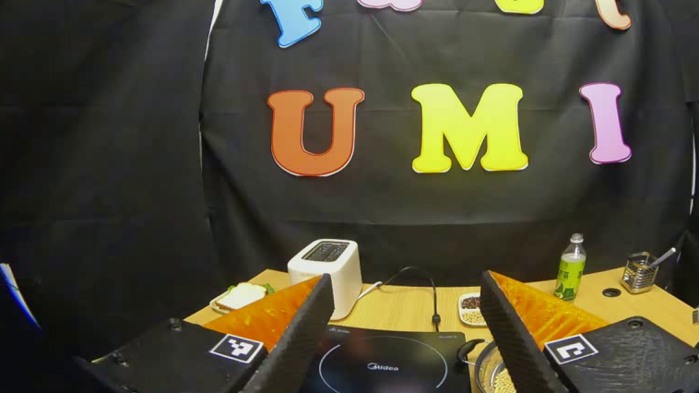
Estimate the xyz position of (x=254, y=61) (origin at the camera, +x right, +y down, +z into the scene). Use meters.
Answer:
(-0.357, -0.503, 0.888)

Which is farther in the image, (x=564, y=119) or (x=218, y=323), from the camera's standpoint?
(x=564, y=119)

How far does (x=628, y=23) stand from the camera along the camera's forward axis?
19.55 inches

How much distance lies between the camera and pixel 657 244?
544 mm

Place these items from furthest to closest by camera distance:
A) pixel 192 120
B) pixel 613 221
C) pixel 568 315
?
1. pixel 192 120
2. pixel 613 221
3. pixel 568 315

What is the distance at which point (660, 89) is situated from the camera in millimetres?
493

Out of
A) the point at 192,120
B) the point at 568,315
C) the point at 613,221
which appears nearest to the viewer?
the point at 568,315

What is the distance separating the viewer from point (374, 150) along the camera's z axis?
84.0cm

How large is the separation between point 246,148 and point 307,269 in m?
0.533

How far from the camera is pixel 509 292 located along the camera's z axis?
11.5 cm

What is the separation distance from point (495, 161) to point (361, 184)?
0.400m

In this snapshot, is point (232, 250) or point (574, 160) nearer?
point (574, 160)

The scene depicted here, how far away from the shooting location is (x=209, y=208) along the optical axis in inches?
37.72

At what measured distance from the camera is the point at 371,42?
0.802 m

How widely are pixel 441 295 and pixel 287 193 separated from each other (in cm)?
54.9

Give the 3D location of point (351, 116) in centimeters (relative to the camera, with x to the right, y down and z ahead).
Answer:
(0.2, -26.4, 84.0)

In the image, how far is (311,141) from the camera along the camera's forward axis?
0.876 metres

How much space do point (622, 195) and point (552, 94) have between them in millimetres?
433

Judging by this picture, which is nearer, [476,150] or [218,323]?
[218,323]

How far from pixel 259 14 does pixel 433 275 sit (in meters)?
1.183

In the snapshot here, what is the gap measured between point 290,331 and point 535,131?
86.6cm

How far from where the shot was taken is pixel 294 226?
35.60 inches

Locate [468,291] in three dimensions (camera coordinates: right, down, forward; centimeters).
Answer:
(29.0, 28.9, 68.5)
